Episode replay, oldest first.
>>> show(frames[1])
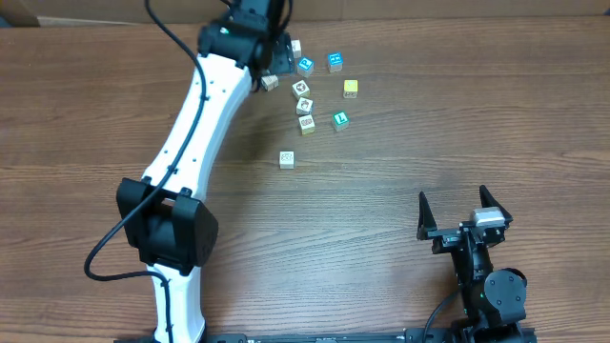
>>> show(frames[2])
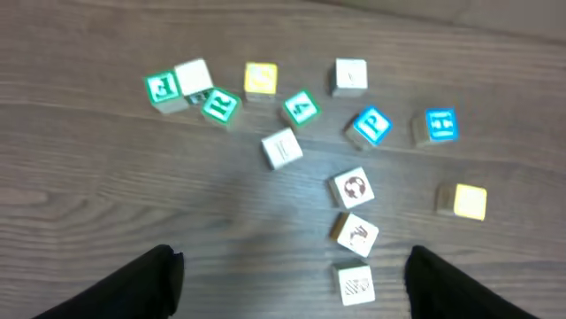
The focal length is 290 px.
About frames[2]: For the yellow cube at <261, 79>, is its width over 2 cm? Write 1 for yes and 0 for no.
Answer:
1
